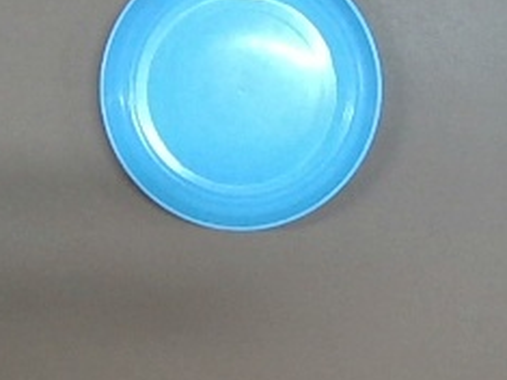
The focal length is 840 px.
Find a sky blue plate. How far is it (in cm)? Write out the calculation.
Position in the image: (240, 76)
Opposite edges: (100, 89), (380, 89)
Apparent size = 380 - 100 = 280 px
Physical size ~ 19.7 cm
Distance = focal length * physical size / apparent size = 840 * 19.7 / 280 = 59.1 cm
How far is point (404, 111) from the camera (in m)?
0.606
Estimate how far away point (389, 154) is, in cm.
61.1
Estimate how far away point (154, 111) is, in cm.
60.7
